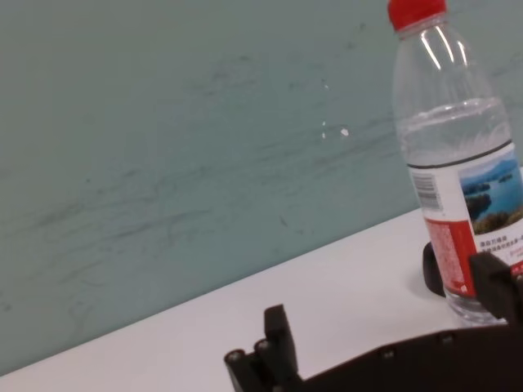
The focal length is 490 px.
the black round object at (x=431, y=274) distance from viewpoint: 40.6 cm.
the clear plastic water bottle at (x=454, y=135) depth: 28.6 cm.
